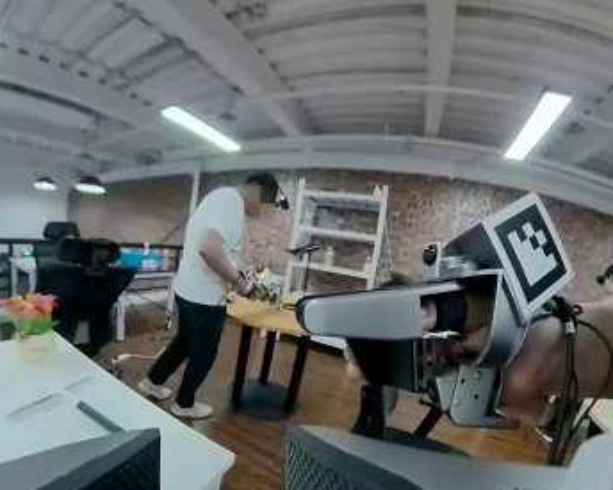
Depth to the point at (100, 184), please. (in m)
Somewhere near 4.06 metres.
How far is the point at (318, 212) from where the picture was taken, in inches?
About 152 inches from the camera.
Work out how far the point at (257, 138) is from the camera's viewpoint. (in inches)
Maybe 167 inches.
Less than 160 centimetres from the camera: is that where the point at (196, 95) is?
no
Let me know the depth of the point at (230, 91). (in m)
3.10 metres from the camera.
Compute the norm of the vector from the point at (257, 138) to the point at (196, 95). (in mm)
They're about 1265 millimetres apart.
